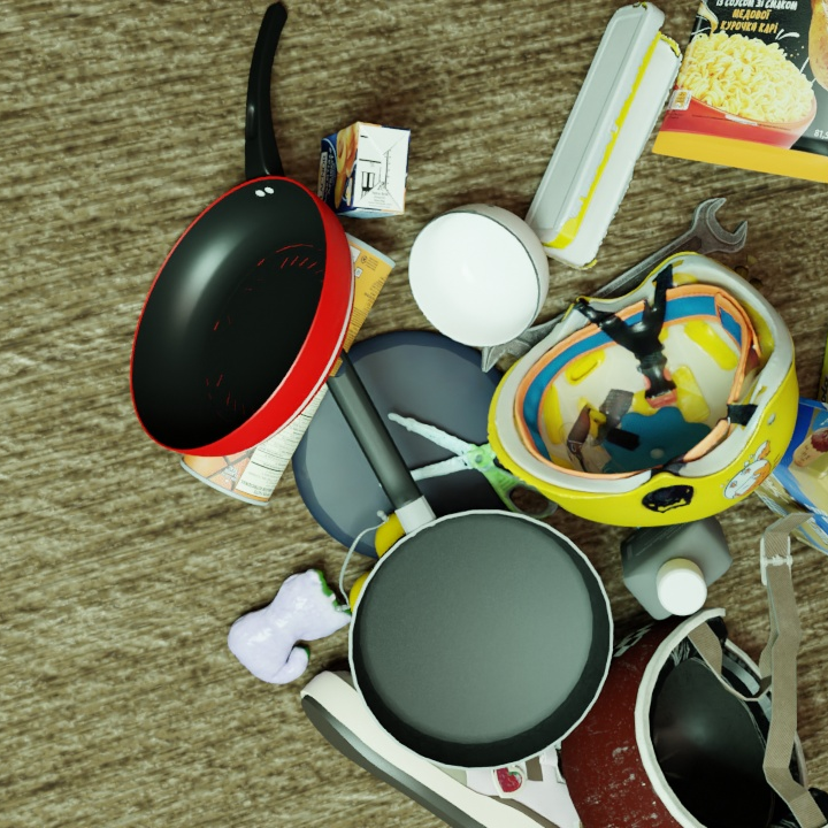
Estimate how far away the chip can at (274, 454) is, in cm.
82.4
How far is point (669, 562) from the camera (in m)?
0.842
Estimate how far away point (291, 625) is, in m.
0.861
